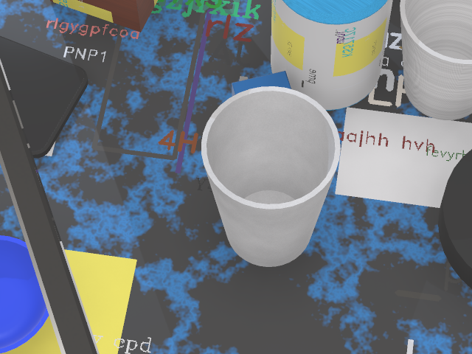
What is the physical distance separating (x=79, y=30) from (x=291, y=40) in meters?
0.170

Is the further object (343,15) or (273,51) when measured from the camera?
(273,51)

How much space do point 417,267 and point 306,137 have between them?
114 mm

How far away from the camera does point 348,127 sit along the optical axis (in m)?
0.834

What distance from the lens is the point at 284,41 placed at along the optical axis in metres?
0.789

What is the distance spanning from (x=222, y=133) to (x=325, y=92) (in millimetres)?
109

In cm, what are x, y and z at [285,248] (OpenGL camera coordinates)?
(3.0, -4.2, -75.9)

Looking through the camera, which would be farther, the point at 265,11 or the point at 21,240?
the point at 265,11

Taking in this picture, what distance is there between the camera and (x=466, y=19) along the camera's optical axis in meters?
0.826

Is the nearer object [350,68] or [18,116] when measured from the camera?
[18,116]

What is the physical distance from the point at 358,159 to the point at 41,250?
525 mm

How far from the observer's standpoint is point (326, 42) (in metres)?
0.763

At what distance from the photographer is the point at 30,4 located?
88.2 cm

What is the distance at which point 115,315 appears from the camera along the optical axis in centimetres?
77.7

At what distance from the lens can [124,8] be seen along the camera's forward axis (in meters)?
0.850

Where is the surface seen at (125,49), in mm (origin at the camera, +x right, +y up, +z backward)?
(-75, 86, -864)

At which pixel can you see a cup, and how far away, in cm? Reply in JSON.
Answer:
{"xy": [270, 168], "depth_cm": 78.9}

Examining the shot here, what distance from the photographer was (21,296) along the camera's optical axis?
2.557ft
